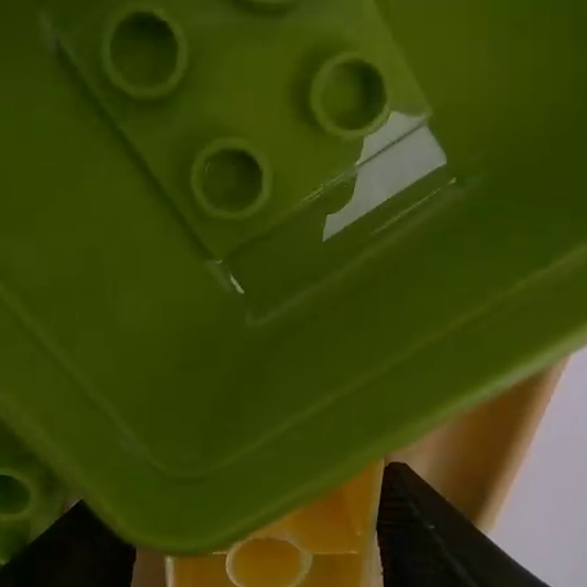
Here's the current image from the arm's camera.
- Camera-to-yellow block @ (x=267, y=567) range?
- Around 81 millimeters.
- How far apart sideways are the gripper tips and the yellow block @ (x=267, y=567), and in what direction?
- 2 millimeters to the right.
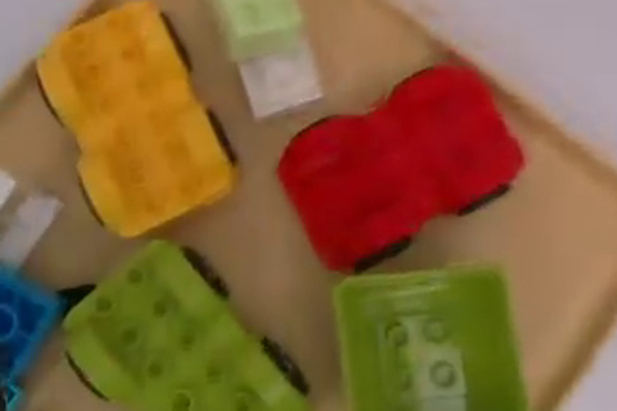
- Camera-to-green hollow block @ (x=433, y=364) range?
- Around 279 millimeters.
- How far apart sideways are the gripper tips and the green hollow block @ (x=433, y=364), and in what direction?
- 35 millimeters to the right.
